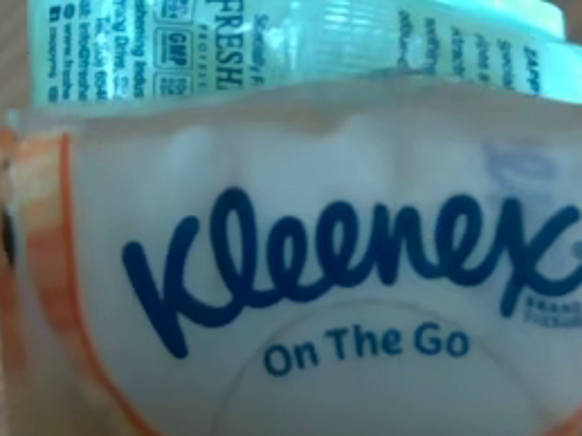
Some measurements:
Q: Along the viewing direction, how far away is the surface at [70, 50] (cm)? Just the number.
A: 7.7
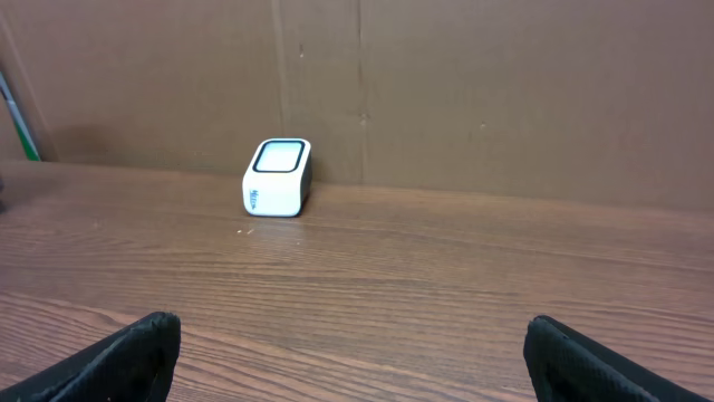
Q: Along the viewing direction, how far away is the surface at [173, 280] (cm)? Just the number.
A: 41.8
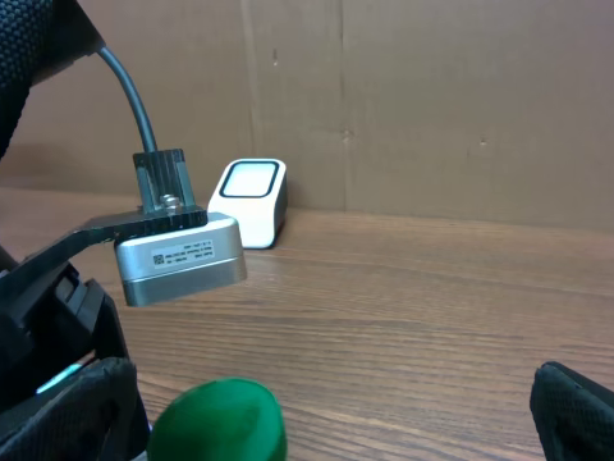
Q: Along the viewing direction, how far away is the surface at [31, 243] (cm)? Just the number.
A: 61.8
